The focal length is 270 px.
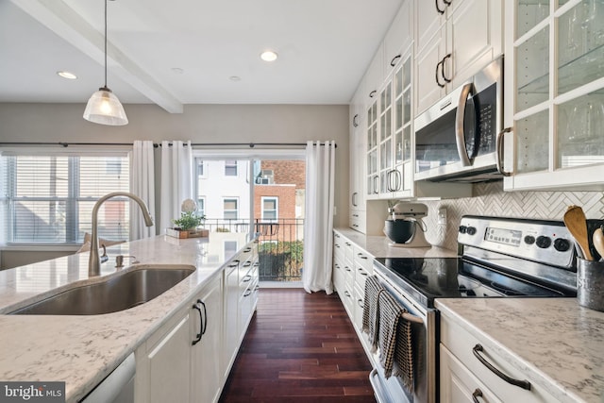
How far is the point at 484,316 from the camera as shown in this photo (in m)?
0.79

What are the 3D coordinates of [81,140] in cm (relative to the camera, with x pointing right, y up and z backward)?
(-308, 86, -373)

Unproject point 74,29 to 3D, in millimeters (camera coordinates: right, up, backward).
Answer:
(-1626, 1225, -1902)

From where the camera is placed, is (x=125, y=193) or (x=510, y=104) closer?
(x=510, y=104)

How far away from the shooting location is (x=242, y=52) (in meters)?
2.47

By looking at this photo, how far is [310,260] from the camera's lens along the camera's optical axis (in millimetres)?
3600

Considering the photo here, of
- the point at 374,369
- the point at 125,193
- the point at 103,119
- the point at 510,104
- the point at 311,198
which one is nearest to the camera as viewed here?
the point at 510,104

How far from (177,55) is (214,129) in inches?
51.2

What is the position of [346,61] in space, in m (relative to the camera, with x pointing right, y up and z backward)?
(0.45, 1.39, -2.66)

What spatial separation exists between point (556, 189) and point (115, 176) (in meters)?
4.55

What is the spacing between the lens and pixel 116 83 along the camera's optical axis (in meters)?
3.10

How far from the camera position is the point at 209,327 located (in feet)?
4.26

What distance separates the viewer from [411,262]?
1.53 metres

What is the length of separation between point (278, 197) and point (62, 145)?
3076 millimetres

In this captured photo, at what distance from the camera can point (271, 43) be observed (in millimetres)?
2334

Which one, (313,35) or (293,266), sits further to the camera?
(293,266)

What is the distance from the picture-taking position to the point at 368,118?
282 cm

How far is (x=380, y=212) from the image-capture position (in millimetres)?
2928

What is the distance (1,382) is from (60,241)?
4368 millimetres

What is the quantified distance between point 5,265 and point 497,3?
5776 millimetres

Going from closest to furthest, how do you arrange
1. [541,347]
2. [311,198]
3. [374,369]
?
[541,347]
[374,369]
[311,198]

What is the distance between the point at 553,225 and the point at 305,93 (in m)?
2.92

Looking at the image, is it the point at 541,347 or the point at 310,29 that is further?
the point at 310,29
